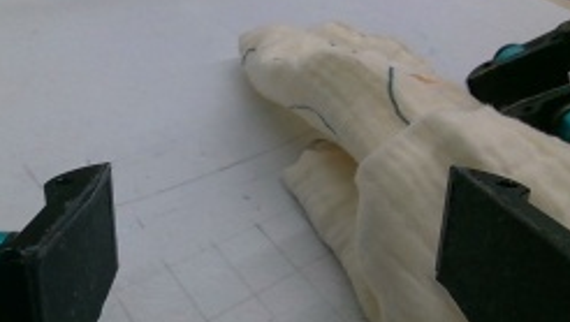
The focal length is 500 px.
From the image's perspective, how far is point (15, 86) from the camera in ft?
0.726

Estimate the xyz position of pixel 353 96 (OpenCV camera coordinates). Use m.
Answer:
(0.025, -0.024, 0.194)

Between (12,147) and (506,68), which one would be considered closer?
(12,147)

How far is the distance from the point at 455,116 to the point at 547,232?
0.289 ft

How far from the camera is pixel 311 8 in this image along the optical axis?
0.360 metres

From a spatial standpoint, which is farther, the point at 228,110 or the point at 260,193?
the point at 228,110

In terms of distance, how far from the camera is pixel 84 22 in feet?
0.918

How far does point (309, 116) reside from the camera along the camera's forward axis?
0.692 feet

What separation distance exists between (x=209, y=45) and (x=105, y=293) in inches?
8.67

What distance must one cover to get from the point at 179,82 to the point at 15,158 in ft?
0.304

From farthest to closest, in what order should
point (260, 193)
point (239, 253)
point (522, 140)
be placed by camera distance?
point (260, 193), point (239, 253), point (522, 140)

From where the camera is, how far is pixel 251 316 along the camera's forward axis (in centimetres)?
15.8

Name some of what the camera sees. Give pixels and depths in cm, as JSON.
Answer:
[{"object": "cloth", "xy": [385, 198], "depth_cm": 15.7}]

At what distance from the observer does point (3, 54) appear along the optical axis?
239 millimetres

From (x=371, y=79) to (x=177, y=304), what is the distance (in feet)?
0.352

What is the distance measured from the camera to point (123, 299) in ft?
0.498

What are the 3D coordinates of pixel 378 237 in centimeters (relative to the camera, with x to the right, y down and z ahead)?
(2.8, 2.4, 15.9)

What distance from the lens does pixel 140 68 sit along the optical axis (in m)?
0.255
